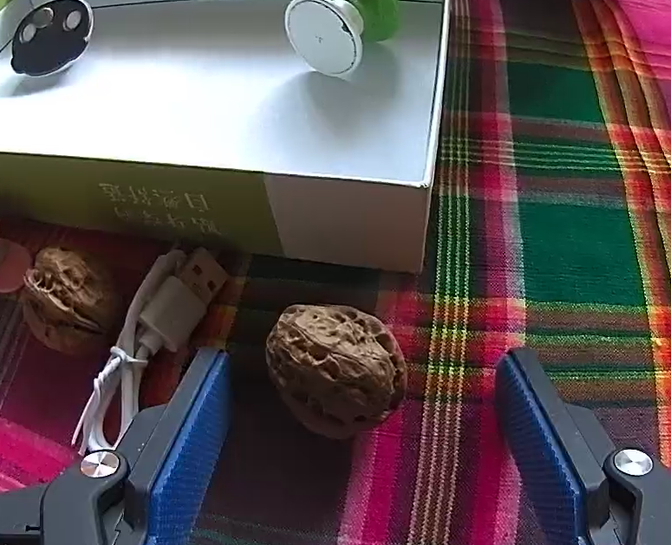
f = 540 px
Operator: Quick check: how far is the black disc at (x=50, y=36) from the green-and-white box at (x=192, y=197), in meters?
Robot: around 0.153 meters
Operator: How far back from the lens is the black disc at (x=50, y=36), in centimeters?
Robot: around 20.8 centimeters
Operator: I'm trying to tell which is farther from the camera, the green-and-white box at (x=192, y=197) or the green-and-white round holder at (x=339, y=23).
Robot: the green-and-white round holder
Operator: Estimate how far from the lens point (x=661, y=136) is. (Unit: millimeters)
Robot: around 168 millimeters
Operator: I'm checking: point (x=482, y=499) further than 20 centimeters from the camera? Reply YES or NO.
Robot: NO
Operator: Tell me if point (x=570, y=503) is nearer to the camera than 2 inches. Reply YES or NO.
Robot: NO
